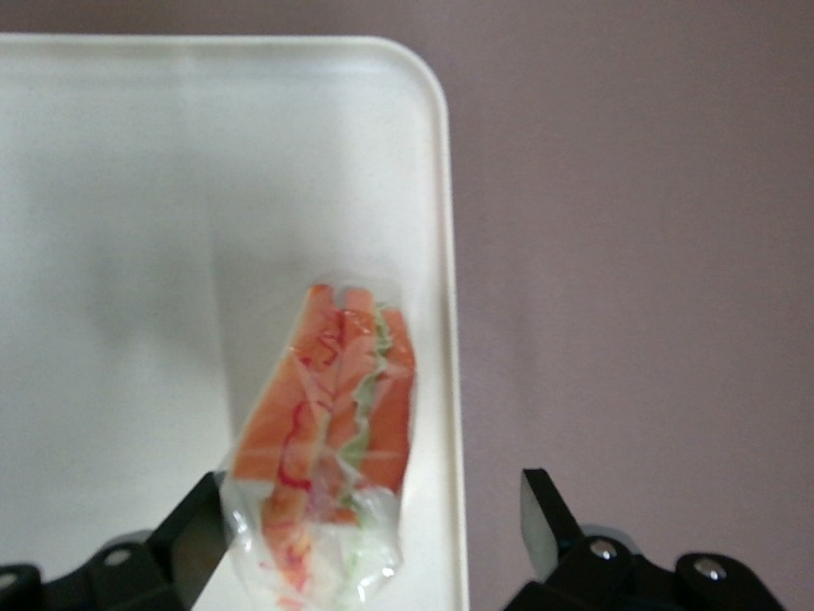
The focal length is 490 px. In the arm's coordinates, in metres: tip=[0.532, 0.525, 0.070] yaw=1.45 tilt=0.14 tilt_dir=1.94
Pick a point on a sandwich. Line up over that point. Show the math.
Sandwich: at (333, 421)
Spot straight below the gripper: (381, 474)
Offset right in the image ≈ -0.014 m
Offset up in the image ≈ 0.019 m
Image right, in the arm's axes = (cos(yaw), sin(yaw)) = (cos(1.45), sin(1.45)) = (0.121, 0.993)
Image up, in the arm's axes = (-sin(yaw), cos(yaw)) = (-0.993, 0.121)
Move = offset right * image right + offset up * image up = -0.014 * (0.121, 0.993) + 0.019 * (-0.993, 0.121) = (-0.021, -0.012) m
New position = tip + move = (0.532, 0.525) + (-0.021, -0.012) = (0.511, 0.513) m
Length of the move = sqrt((-0.021)^2 + (-0.012)^2) = 0.024 m
Lined up already (within 0.02 m)? 0.024 >= 0.02, so no
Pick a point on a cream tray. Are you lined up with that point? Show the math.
Cream tray: at (153, 191)
Spot straight below the gripper: (381, 474)
Offset right in the image ≈ -0.093 m
Offset up in the image ≈ 0.103 m
Image right, in the arm's axes = (cos(yaw), sin(yaw)) = (cos(1.45), sin(1.45)) = (0.121, 0.993)
Image up, in the arm's axes = (-sin(yaw), cos(yaw)) = (-0.993, 0.121)
Move = offset right * image right + offset up * image up = -0.093 * (0.121, 0.993) + 0.103 * (-0.993, 0.121) = (-0.114, -0.080) m
New position = tip + move = (0.532, 0.525) + (-0.114, -0.080) = (0.418, 0.445) m
Length of the move = sqrt((-0.114)^2 + (-0.080)^2) = 0.139 m
Lined up (within 0.02 m)? 0.139 >= 0.02, so no
